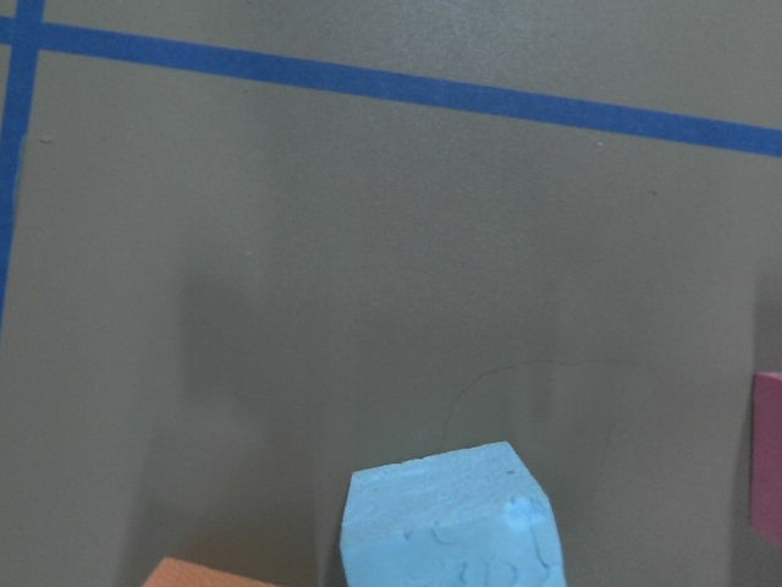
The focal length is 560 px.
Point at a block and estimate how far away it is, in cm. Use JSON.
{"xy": [460, 516], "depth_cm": 15.7}
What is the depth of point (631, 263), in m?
0.212
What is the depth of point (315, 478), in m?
0.213
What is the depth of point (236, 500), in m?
0.213
